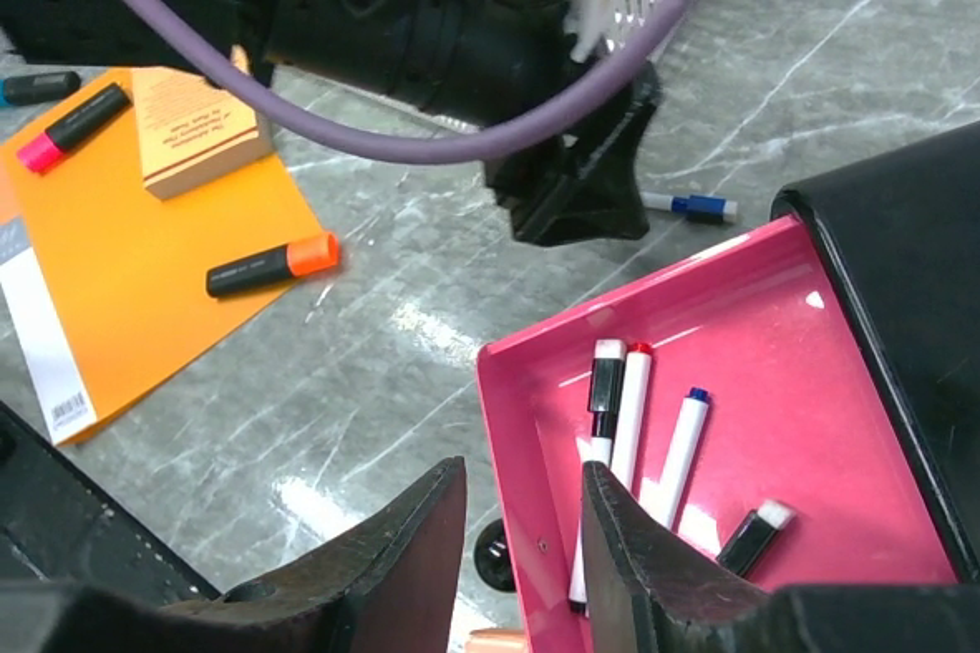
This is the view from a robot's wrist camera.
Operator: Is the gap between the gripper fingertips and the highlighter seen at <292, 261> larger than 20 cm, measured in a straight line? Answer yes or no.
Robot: yes
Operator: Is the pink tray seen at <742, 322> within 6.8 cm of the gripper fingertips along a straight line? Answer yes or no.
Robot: no
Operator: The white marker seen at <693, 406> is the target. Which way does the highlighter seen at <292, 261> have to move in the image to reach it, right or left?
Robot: right
